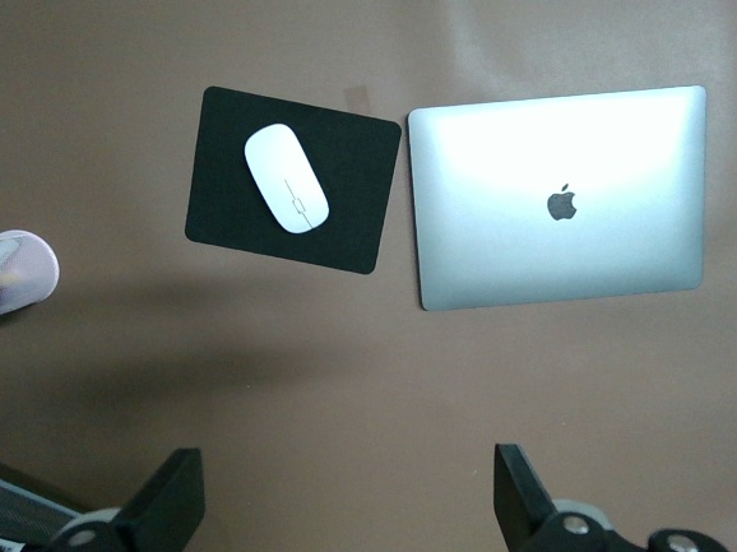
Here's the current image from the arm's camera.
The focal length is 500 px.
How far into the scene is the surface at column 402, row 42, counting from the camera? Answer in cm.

~48.9 centimeters

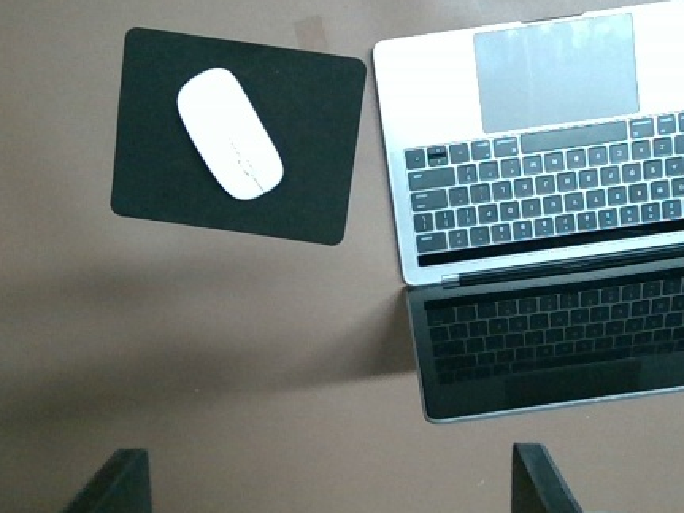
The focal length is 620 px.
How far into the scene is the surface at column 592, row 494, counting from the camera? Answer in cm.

~57.9 centimeters

